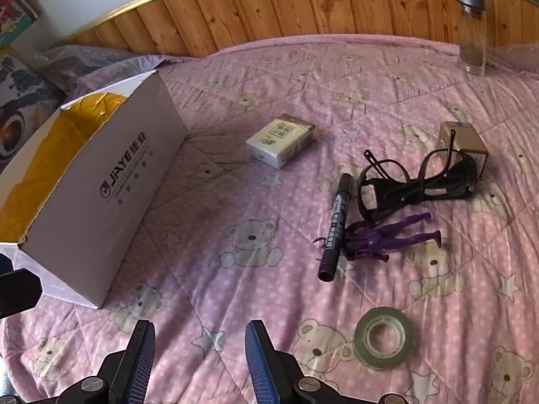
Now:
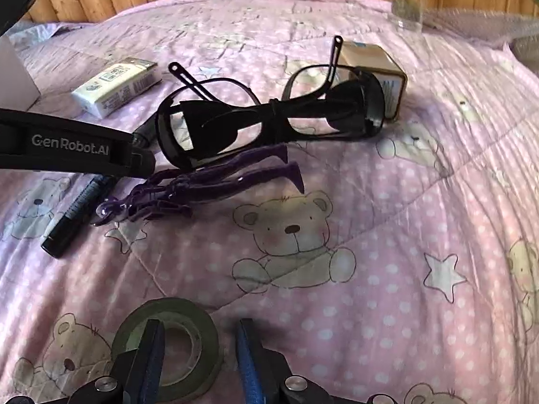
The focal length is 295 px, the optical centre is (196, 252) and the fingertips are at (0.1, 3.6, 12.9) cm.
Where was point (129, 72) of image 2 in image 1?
[295, 131]
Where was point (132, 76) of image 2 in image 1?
[300, 136]
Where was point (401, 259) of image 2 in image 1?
[487, 278]
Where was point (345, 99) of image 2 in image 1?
[456, 176]
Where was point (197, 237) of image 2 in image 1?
[386, 268]
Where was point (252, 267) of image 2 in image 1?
[417, 285]
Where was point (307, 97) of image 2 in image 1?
[436, 176]
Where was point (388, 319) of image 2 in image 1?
[482, 310]
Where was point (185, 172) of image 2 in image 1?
[370, 224]
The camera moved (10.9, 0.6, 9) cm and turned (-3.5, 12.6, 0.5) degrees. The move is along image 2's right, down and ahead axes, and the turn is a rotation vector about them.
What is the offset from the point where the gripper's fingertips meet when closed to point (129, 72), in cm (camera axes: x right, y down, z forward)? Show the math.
Same point in image 1: (295, 131)
Lens distortion: too large to triangulate
Depth: about 23.5 cm
Right of the camera: about -6.3 cm
Down from the camera: about -16.9 cm
Offset = (right, down, depth) - fingertips = (-6.3, -16.9, 23.5) - (0.1, 3.6, 12.9) = (-6.4, -20.5, 10.6) cm
Would closing now pinch that exact spot? no
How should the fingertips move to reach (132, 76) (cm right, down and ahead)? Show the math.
Same point in image 1: (300, 136)
Lens distortion: too large to triangulate
Depth: about 23.1 cm
Right of the camera: about -5.9 cm
Down from the camera: about -16.1 cm
Offset = (right, down, depth) - fingertips = (-5.9, -16.1, 23.1) - (0.1, 3.6, 12.9) = (-6.0, -19.7, 10.2) cm
Would closing now pinch that exact spot? no
